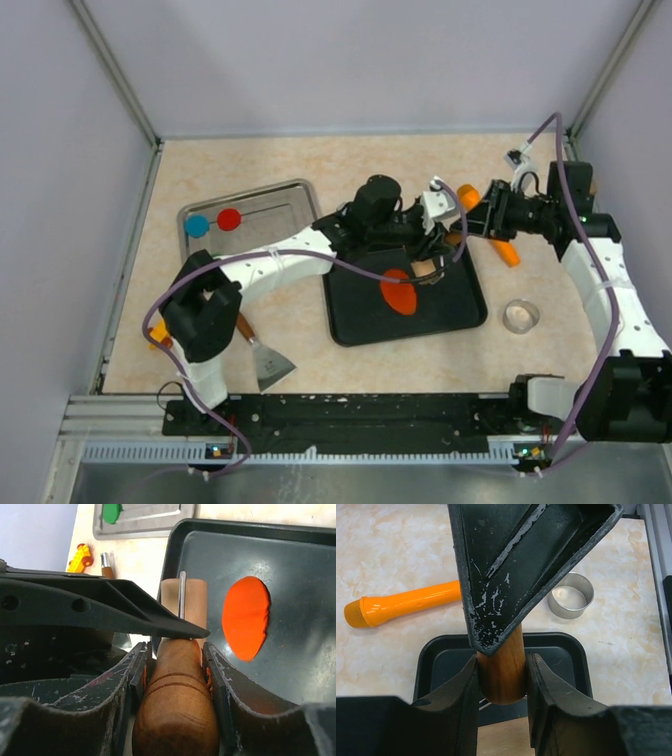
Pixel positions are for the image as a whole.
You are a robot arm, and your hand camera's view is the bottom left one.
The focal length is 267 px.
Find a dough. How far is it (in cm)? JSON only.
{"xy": [246, 617], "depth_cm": 36.8}
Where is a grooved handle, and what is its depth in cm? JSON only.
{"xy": [178, 701], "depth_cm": 7.6}
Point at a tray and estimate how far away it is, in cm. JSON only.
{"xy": [317, 553], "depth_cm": 30.8}
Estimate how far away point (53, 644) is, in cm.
16.8
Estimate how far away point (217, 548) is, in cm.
40.9
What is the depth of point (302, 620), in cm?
31.8
